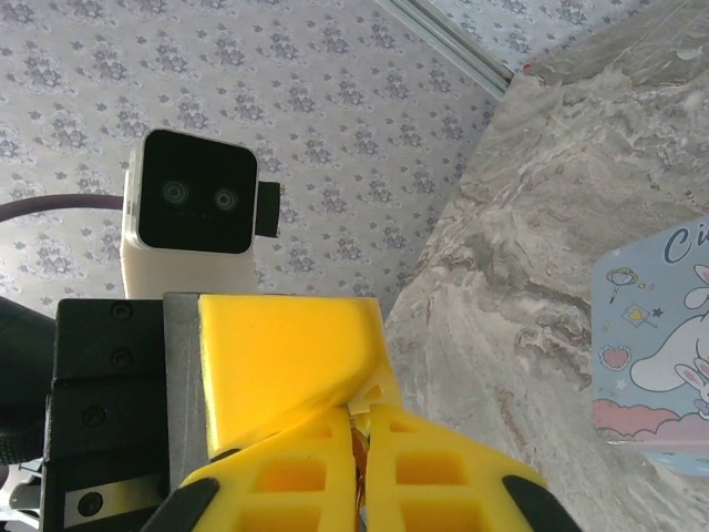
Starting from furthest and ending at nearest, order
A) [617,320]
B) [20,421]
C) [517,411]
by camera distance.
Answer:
[517,411] > [617,320] > [20,421]

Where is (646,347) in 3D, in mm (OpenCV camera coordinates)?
(164, 46, 242)

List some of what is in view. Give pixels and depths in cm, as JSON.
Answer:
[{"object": "light blue tin box", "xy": [656, 344], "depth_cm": 23.8}]

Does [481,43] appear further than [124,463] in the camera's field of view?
Yes

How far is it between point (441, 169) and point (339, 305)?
29.86 inches

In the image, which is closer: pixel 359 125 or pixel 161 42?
pixel 161 42

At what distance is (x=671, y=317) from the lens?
238mm

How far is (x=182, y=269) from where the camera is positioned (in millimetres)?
157

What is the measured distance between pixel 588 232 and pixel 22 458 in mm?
458

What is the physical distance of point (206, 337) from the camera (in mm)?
89

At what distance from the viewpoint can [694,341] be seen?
0.22 metres

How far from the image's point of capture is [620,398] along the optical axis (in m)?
0.24

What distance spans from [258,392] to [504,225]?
0.52 m

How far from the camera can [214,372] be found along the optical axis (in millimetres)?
86

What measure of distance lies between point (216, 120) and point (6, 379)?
1.922ft

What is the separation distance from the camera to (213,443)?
0.08 meters

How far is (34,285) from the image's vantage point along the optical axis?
2.031ft

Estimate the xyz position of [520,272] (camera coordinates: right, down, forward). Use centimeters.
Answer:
(18.5, 0.6, 48.6)
